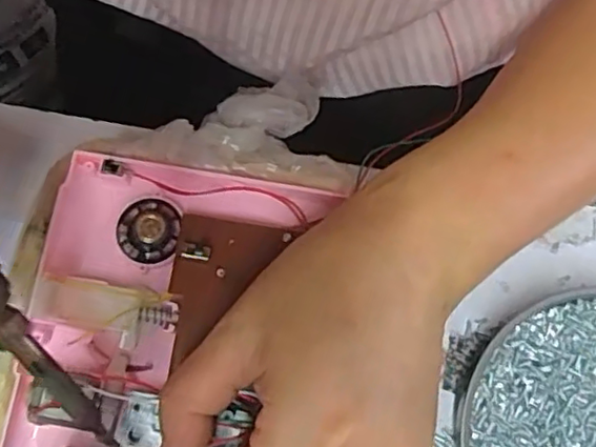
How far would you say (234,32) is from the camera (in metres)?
0.327

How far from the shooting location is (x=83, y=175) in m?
0.278

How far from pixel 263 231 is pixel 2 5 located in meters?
0.657

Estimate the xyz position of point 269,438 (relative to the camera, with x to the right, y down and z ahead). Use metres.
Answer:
(-0.009, 0.061, 0.193)

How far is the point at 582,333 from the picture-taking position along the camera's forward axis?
30.4 cm

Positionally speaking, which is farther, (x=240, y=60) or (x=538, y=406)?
(x=240, y=60)

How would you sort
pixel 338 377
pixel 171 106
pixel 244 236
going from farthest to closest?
pixel 171 106 > pixel 244 236 > pixel 338 377

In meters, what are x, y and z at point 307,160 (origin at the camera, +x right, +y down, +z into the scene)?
(0.003, -0.029, 0.296)

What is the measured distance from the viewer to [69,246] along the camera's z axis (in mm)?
279

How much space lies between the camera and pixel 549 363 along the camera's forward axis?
306 millimetres

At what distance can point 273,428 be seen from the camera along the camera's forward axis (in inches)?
7.59

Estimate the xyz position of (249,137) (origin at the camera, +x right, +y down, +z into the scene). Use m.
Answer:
(-0.023, -0.040, 0.296)

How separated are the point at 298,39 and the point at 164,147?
87 mm

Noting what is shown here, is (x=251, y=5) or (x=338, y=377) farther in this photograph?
(x=251, y=5)

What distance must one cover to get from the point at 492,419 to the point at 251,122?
0.167m

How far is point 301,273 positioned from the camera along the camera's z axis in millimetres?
223

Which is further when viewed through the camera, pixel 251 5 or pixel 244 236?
pixel 251 5

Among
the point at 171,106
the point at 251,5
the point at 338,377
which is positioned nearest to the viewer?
the point at 338,377

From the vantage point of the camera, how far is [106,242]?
0.282 metres

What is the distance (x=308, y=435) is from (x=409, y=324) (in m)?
0.054

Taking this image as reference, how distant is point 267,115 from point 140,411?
136 millimetres

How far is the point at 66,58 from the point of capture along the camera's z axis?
1.462 ft

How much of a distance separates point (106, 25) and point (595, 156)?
268mm
